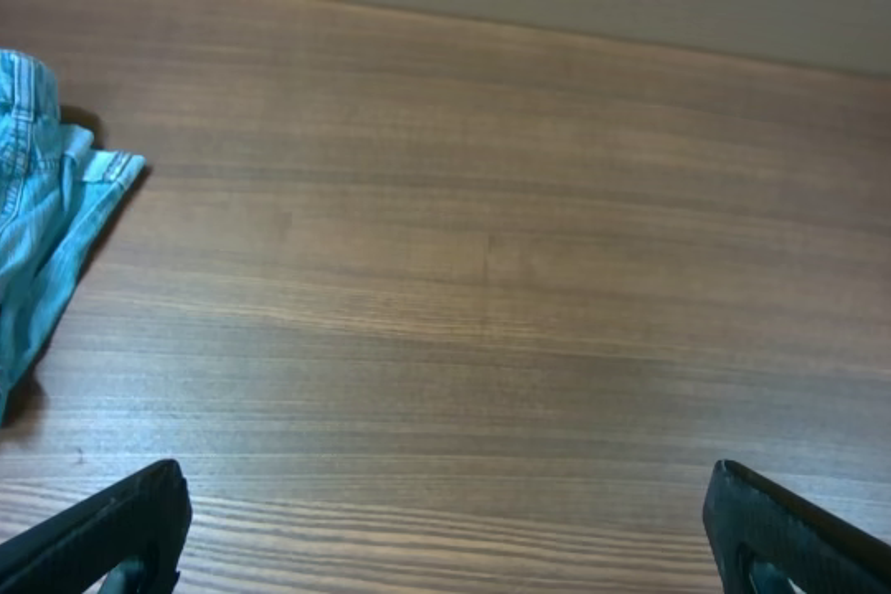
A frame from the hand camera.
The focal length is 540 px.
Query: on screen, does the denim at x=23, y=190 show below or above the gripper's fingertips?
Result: above
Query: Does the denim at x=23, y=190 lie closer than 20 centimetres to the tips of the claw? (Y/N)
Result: N
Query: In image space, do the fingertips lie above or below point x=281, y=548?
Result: above
